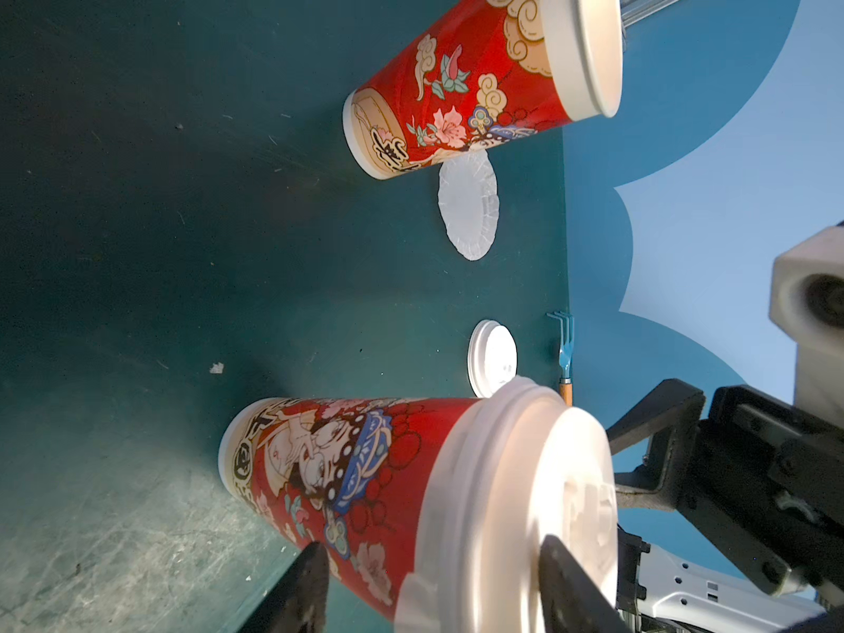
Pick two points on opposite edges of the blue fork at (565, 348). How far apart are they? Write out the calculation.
Physical span ~ 13.5 cm
Edges: (559, 310), (572, 393)
Span in pixels = sqrt((572 - 559)**2 + (393 - 310)**2) = 84 px
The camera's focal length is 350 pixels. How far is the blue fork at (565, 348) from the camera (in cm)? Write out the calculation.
Depth = focal length * physical span / span in pixels = 350 * 13.5 / 84 = 56.2 cm
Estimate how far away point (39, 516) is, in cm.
14.3
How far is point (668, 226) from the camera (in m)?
0.617
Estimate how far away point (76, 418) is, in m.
0.151
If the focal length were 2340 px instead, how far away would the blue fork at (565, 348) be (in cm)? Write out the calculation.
Depth = focal length * physical span / span in pixels = 2340 * 13.5 / 84 = 376.1 cm
